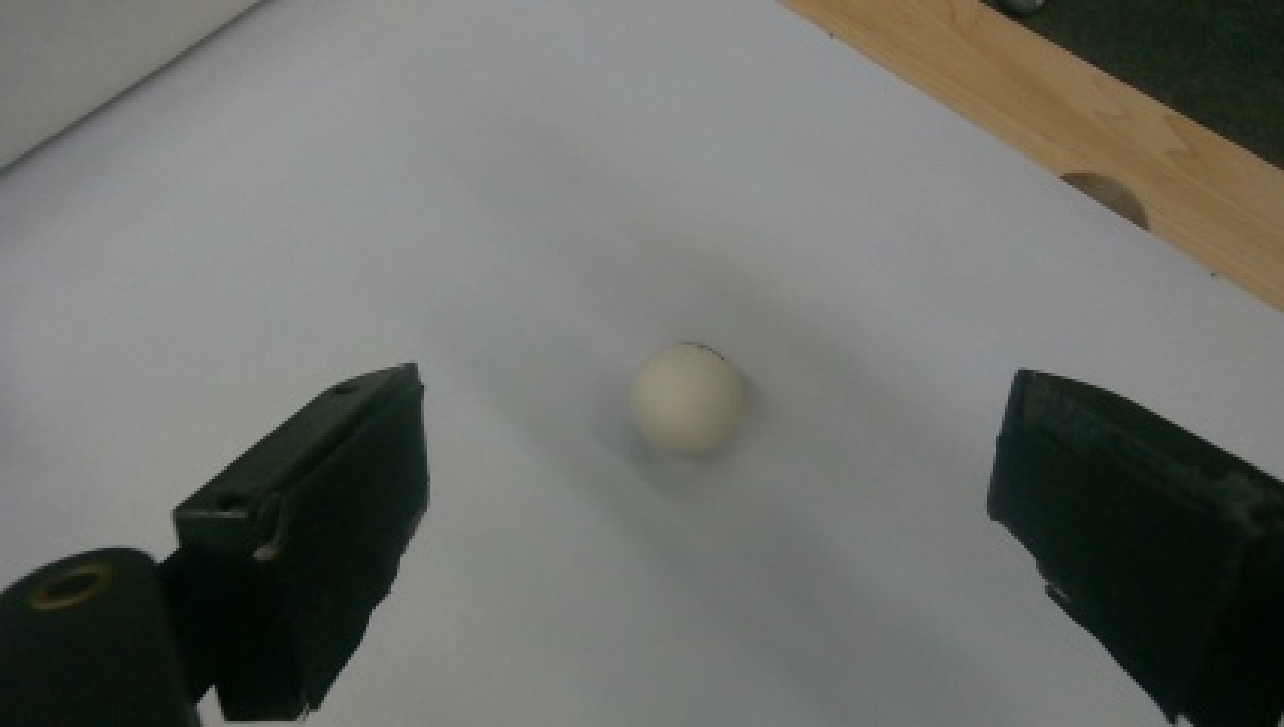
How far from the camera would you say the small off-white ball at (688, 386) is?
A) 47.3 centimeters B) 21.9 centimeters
B)
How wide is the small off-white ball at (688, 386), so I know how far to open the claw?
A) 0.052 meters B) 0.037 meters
B)
